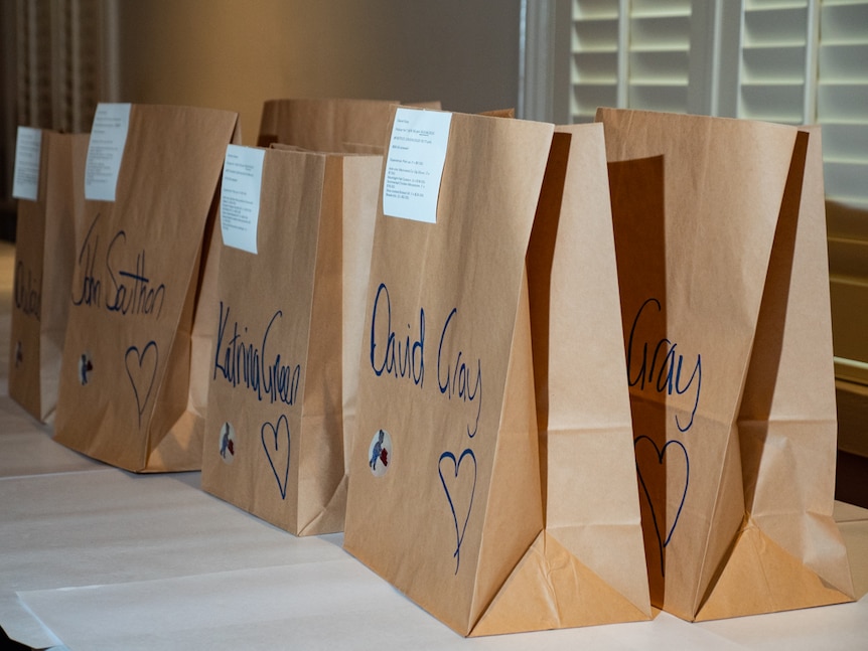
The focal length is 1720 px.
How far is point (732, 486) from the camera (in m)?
1.178
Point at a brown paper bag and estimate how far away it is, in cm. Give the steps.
Pixel: (485, 403)
Opposite edges: (497, 118), (501, 629)
Size in the image = √((501 − 497)² + (629 − 118)²) = 511 px
Actual size ≈ 34.4 cm
Distance = focal length × actual size / size in the image = 1720 × 34.4 / 511 = 115.8 cm
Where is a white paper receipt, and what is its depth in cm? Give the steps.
Pixel: (415, 164)
Opposite edges: (407, 218), (424, 111)
Size in the image = √((424 − 407)² + (218 − 111)²) = 108 px
Actual size ≈ 7.7 cm
Distance = focal length × actual size / size in the image = 1720 × 7.7 / 108 = 122.6 cm
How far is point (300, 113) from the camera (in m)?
1.642
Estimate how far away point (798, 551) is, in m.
1.204
